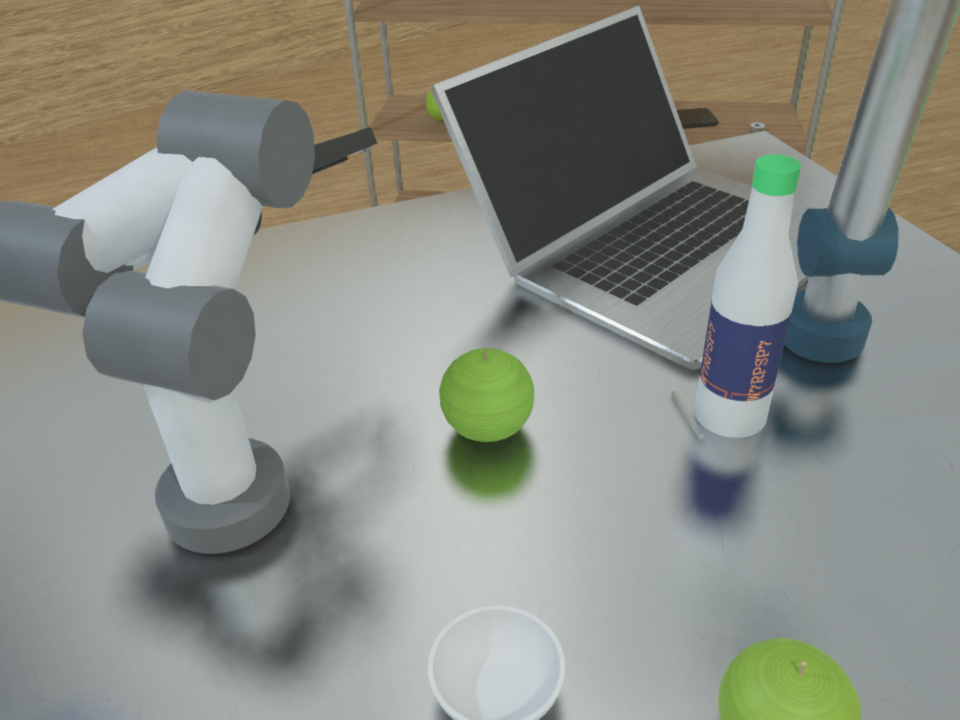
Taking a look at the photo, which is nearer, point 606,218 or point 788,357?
point 788,357

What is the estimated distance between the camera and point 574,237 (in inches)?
37.22

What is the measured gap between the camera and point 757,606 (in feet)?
1.885

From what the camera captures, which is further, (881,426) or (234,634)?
(881,426)

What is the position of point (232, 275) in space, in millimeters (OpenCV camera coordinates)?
(-165, -56, 564)

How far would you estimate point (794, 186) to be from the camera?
58.3cm

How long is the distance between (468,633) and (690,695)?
5.64 inches

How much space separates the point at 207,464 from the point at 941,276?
0.747 metres

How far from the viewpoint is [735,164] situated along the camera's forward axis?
110.4 cm

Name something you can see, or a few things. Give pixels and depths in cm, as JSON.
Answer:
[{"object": "laptop", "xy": [599, 184], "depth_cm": 97.2}]

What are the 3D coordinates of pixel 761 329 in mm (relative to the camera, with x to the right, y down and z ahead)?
(211, -23, 635)

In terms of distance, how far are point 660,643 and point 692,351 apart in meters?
0.305

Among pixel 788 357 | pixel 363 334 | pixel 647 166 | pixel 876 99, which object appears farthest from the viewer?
pixel 647 166

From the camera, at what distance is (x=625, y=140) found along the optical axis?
3.282ft

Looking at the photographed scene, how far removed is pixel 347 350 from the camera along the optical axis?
32.24 inches

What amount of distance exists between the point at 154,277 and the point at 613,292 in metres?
0.466

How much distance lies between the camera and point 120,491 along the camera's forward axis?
682 mm

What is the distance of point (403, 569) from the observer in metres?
0.610
